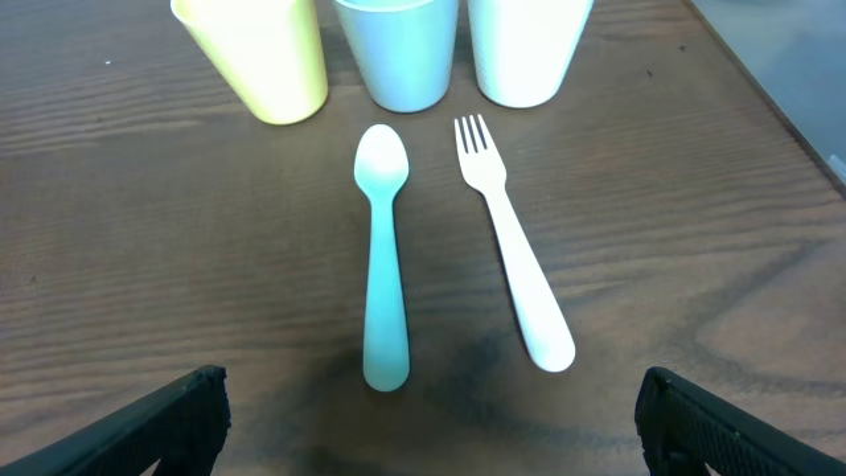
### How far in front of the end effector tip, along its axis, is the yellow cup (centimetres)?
18.1

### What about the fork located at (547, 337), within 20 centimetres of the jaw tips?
Yes.

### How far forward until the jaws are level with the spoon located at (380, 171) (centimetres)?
18.2

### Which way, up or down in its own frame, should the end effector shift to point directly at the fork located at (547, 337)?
down

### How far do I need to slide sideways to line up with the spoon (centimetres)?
2.8 to the left

